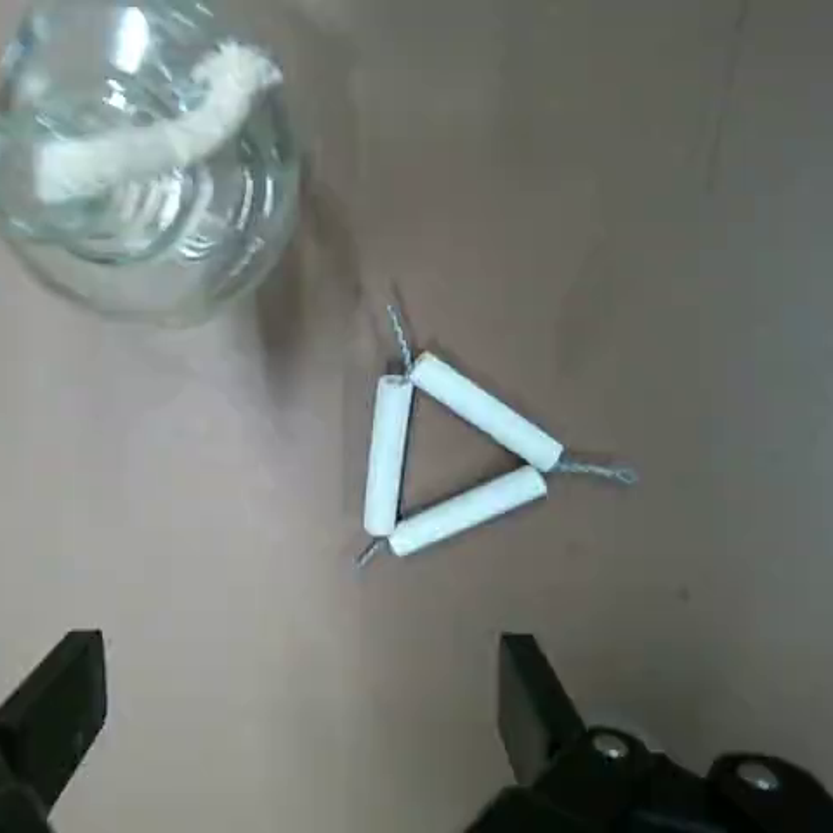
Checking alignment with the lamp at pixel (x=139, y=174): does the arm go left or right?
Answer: Pretty sure it's left.
